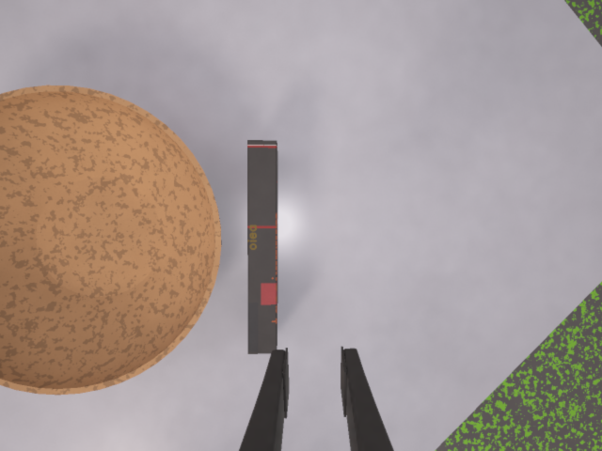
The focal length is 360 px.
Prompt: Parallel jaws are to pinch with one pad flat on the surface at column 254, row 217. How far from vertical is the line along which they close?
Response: ~0 deg

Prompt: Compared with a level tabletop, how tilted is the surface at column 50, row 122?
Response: ~45 deg

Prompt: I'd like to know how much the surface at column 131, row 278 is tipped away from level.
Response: ~0 deg

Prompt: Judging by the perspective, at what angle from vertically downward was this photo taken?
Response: ~3 deg

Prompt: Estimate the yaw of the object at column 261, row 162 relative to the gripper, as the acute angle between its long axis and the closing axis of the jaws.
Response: ~89 deg

